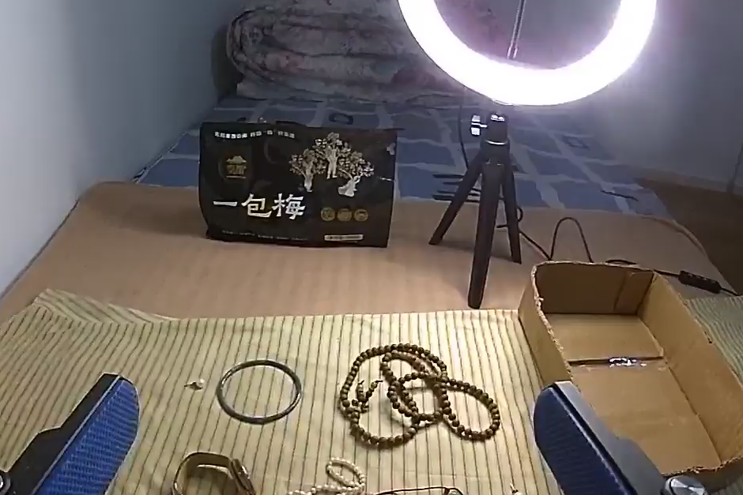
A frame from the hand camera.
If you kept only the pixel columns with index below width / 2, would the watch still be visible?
Yes.
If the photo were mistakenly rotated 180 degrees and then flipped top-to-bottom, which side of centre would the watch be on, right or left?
Right.
